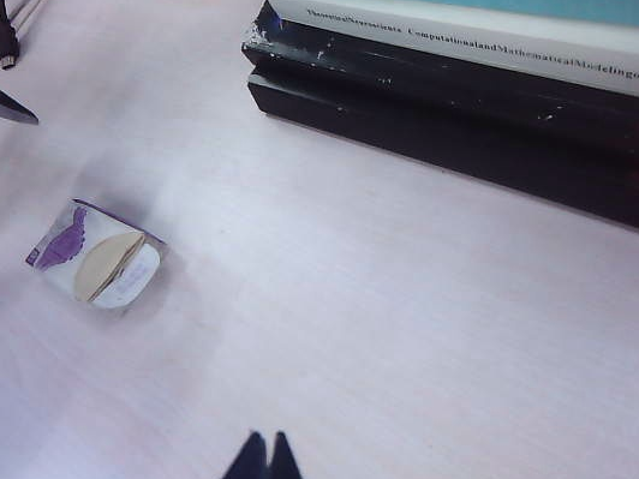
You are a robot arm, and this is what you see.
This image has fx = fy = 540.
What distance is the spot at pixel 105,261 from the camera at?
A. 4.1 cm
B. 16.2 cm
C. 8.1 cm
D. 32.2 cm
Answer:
D.
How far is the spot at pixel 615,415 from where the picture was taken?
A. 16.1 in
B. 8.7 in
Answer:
B.
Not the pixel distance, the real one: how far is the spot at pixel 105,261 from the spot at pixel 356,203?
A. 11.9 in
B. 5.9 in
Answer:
B.
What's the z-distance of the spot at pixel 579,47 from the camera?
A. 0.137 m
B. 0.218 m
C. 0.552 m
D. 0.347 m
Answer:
B.
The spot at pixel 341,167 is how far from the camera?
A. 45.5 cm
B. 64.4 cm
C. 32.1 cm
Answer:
C.
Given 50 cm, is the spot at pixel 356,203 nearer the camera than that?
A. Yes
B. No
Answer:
A.
